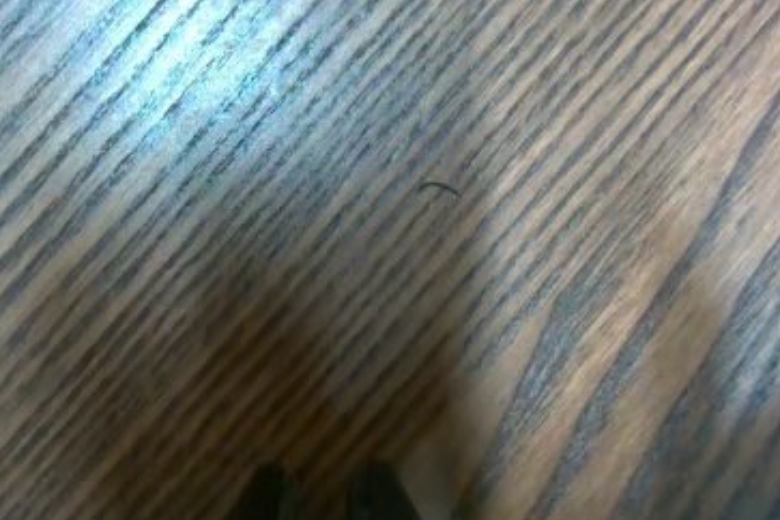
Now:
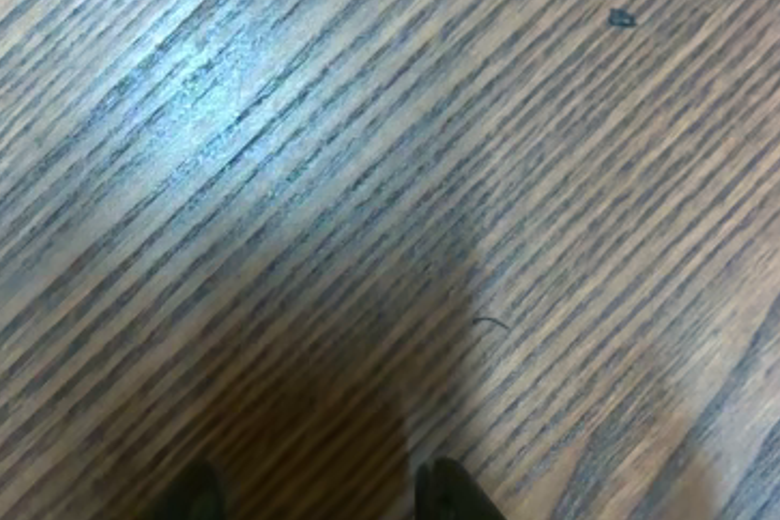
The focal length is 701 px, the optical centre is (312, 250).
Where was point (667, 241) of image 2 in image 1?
[626, 87]
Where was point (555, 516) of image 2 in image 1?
[520, 390]
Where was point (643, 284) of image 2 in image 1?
[602, 135]
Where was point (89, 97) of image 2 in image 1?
out of view
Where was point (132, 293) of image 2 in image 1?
[40, 181]
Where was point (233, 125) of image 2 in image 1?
out of view
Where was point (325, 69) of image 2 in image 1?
out of view
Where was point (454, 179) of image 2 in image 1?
[388, 31]
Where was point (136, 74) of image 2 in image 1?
out of view
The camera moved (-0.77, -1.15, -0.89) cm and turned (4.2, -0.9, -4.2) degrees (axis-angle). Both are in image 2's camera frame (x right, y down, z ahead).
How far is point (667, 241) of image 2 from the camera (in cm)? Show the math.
In image 1: (626, 87)
Lens distortion: small
With the camera's turn undone = (626, 87) rotated by (-4.2, 0.9, 4.2) degrees = (644, 163)
Shift in y = 163 - 241 = -78 px
Pixels from centre = 163 - 250 = -87 px
Depth = (focal length × move down - pixels from centre × move ahead) / shift = (701 × (-1.15) - (-87) × (-0.89)) / (-78) = (-806.15 - 77.43) / (-78) = -883.58 / (-78) = 11.3 cm
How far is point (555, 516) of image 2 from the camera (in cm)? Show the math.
In image 1: (520, 390)
Lens distortion: small
With the camera's turn undone = (520, 390) rotated by (-4.2, 0.9, 4.2) degrees = (523, 461)
Shift in y = 461 - 516 = -55 px
Pixels from centre = 461 - 250 = 211 px
Depth = (focal length × move down - pixels from centre × move ahead) / shift = (701 × (-1.15) - 211 × (-0.89)) / (-55) = (-806.15 - (-187.79)) / (-55) = -618.36 / (-55) = 11.2 cm
